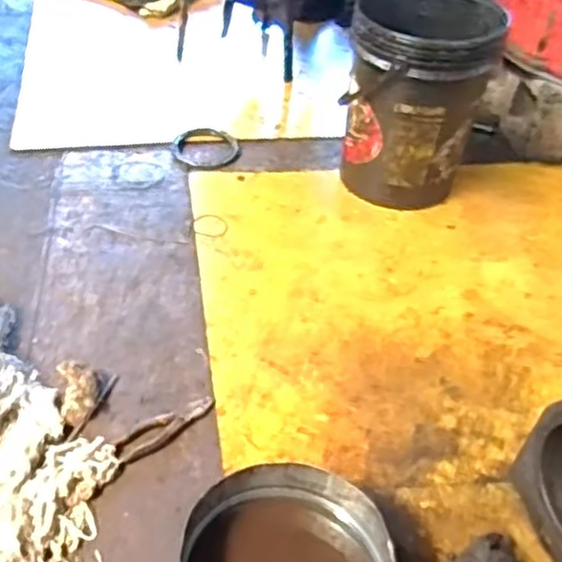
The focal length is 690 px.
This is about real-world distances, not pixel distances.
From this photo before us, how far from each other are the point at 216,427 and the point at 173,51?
1.573m

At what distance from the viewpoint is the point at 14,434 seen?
1044mm

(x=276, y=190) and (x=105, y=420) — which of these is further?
(x=276, y=190)

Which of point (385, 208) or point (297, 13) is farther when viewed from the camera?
point (297, 13)

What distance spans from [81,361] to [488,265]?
2.930ft

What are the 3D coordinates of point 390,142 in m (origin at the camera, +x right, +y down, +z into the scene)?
(0.233, -0.293, 1.540)

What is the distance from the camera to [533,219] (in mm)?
1679

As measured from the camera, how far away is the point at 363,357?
128.2cm

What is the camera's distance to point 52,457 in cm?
102.4

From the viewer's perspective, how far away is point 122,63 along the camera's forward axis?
222.9cm

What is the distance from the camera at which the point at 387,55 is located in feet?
4.683

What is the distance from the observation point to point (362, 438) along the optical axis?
1.146 metres

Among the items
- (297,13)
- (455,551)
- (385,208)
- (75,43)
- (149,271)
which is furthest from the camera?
(297,13)

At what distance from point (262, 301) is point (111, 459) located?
0.461 meters

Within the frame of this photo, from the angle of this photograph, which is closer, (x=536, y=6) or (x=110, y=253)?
(x=110, y=253)

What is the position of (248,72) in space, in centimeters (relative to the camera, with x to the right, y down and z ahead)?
(-11.1, -67.8, 234.8)

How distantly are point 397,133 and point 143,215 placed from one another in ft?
1.901

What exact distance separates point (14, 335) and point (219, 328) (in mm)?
377

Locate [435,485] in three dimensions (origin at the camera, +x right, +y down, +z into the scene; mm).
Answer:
(244, 324, 1083)

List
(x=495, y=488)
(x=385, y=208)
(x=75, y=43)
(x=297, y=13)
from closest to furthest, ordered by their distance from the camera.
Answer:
1. (x=495, y=488)
2. (x=385, y=208)
3. (x=75, y=43)
4. (x=297, y=13)

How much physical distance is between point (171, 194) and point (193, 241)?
196mm

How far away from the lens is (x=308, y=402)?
118.4 cm

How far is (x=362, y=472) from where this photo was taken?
1.088 metres
